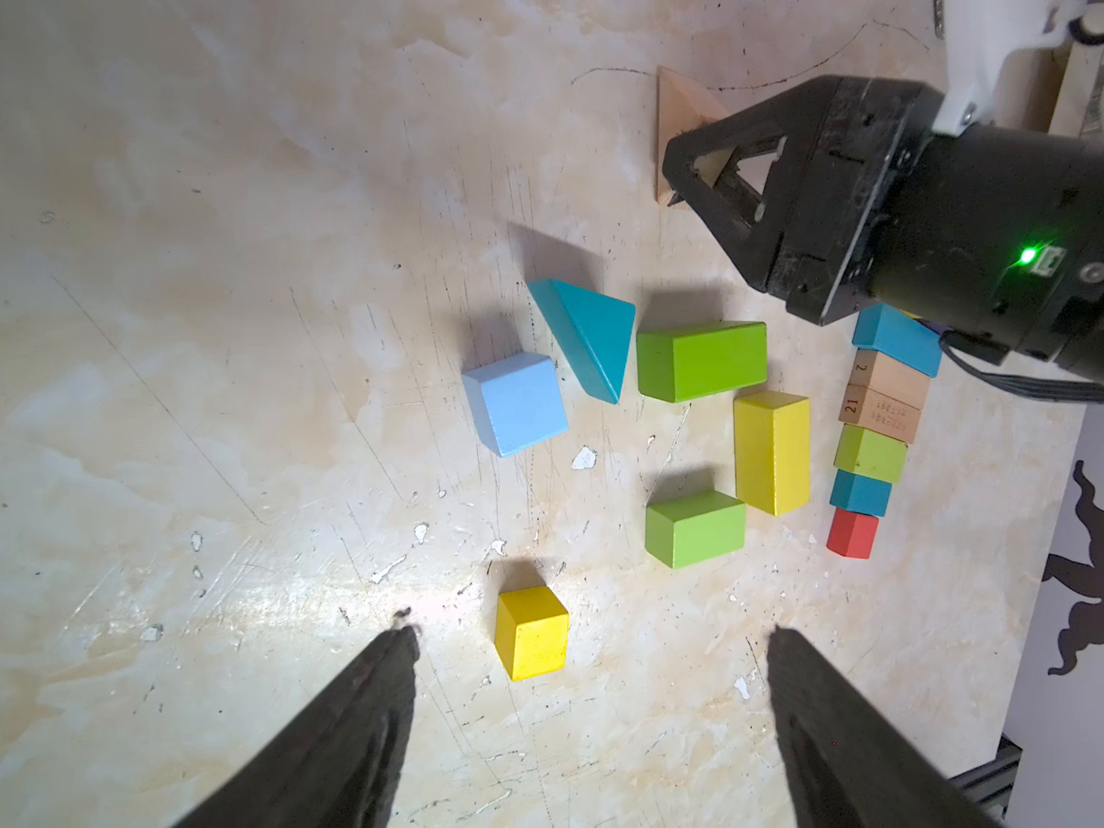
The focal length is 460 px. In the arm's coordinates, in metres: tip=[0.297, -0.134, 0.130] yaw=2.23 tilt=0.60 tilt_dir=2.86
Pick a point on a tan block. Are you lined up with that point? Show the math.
Tan block: pixel (869, 409)
Where the gripper would land if it went straight down: (448, 489)
Gap right in the picture ≈ 0.279 m
Gap up in the picture ≈ 0.013 m
Picture right, in the arm's axes = (cos(yaw), sin(yaw)) = (cos(2.23), sin(2.23)) = (-0.612, 0.790)
Picture up, in the arm's axes = (-sin(yaw), cos(yaw)) = (-0.790, -0.612)
Move = gap right * picture right + gap up * picture up = 0.279 * (-0.612, 0.790) + 0.013 * (-0.790, -0.612) = (-0.181, 0.212) m
New position = tip + move = (0.297, -0.134) + (-0.181, 0.212) = (0.116, 0.078) m
Distance to move = sqrt((-0.181)^2 + 0.212^2) = 0.279 m
Lined up (within 0.02 m)? 0.279 >= 0.02, so no
